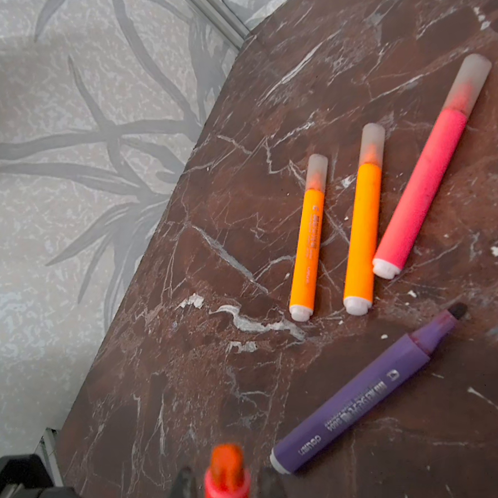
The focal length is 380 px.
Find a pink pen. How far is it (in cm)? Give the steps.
Location: (393, 252)
Opposite edges: (382, 277), (479, 54)
Size in pixels = √((479 - 382)² + (277 - 54)²) = 243 px
Real size ≈ 13.5 cm
Distance = focal length · real size / size in pixels = 380 · 13.5 / 243 = 21.1 cm
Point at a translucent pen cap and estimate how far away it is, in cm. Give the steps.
Location: (474, 69)
Opposite edges: (457, 110), (481, 55)
Size in pixels = √((481 - 457)² + (110 - 55)²) = 60 px
Real size ≈ 3.4 cm
Distance = focal length · real size / size in pixels = 380 · 3.4 / 60 = 21.5 cm
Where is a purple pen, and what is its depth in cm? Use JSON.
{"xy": [408, 354], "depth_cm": 17.4}
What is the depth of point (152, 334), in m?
0.433
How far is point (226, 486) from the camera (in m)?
0.070
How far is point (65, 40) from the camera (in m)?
0.578
